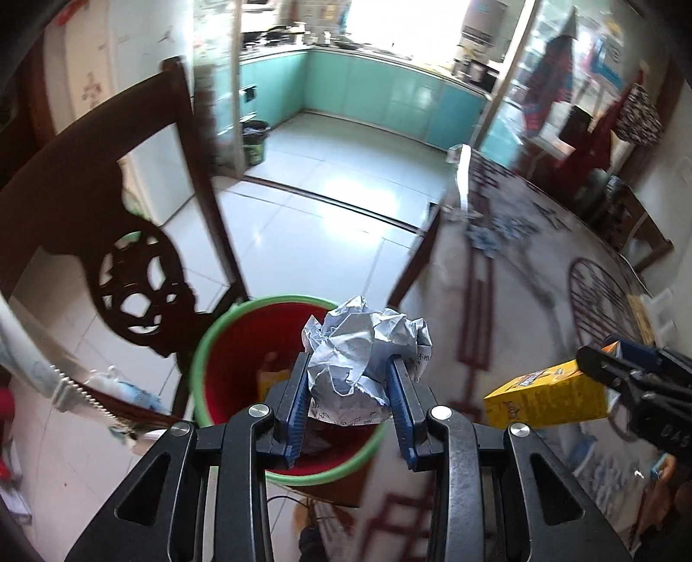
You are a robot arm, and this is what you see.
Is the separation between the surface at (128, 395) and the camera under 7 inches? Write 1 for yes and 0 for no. 0
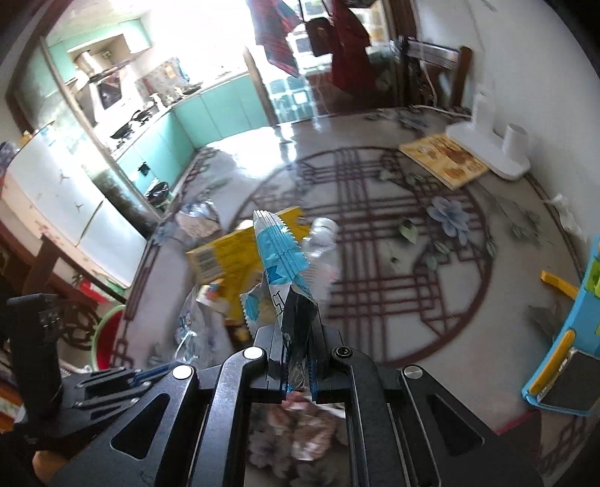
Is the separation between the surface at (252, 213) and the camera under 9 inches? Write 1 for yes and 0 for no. 0
